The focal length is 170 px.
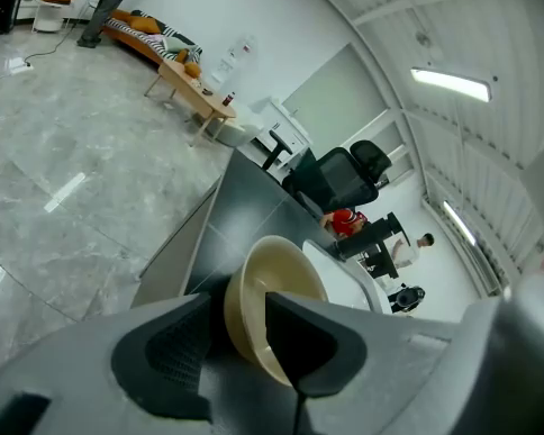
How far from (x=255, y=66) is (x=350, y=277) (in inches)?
126.20

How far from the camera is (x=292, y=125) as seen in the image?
2.60m

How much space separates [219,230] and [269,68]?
3.25 metres

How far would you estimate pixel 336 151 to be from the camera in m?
1.24

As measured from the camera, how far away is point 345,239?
19.02 inches

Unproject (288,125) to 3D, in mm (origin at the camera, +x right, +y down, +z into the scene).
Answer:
(307, -1500, 2593)

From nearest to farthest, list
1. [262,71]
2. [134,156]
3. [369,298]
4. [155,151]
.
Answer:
[369,298], [134,156], [155,151], [262,71]

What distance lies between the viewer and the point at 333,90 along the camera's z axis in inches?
104.78

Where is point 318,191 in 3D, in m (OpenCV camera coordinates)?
(0.326, -0.177, 1.180)

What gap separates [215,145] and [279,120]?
1.30m

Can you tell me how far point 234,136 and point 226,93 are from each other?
1.29 meters

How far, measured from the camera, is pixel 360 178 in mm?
1085

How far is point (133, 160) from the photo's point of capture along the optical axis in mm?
874

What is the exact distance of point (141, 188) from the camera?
0.85 metres

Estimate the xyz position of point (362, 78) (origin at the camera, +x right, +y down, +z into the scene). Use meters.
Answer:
(1.809, -2.528, 2.510)

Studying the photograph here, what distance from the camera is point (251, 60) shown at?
2.14 meters

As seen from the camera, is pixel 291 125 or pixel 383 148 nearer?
pixel 291 125

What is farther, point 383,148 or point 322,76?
point 383,148

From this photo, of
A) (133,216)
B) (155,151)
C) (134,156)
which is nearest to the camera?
(133,216)

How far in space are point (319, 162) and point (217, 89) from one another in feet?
7.18

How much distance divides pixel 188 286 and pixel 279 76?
3337 mm

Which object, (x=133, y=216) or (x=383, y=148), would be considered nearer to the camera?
(x=133, y=216)

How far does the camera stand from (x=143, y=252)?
27.90 inches
